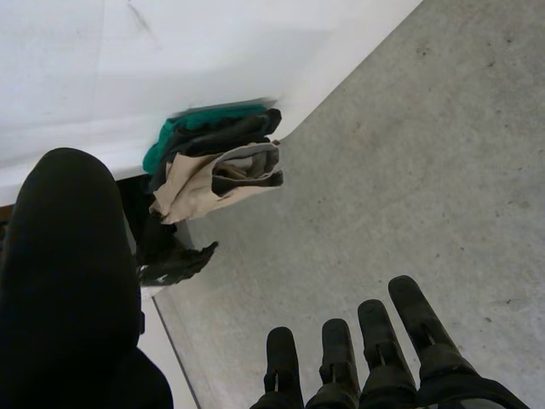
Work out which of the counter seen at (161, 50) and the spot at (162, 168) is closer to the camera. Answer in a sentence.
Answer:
Of the counter seen at (161, 50) and the spot at (162, 168), the shallower in depth is the counter seen at (161, 50).
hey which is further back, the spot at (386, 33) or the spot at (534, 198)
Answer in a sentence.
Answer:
Measured from the camera, the farther of the spot at (386, 33) and the spot at (534, 198) is the spot at (386, 33).
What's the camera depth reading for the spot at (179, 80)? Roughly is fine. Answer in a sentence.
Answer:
The spot at (179, 80) lies at roughly 48 cm from the camera.
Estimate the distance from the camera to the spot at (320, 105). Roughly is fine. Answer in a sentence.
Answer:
The spot at (320, 105) has a depth from the camera of 85 cm.
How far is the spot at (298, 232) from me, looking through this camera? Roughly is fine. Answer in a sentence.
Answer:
Measured from the camera, the spot at (298, 232) is 105 cm away.
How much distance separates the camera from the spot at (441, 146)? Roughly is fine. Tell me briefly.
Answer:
The depth of the spot at (441, 146) is 65 cm.
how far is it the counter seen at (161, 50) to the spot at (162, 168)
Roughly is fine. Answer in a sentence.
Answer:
Taking depth into account, the counter seen at (161, 50) and the spot at (162, 168) are 23 cm apart.
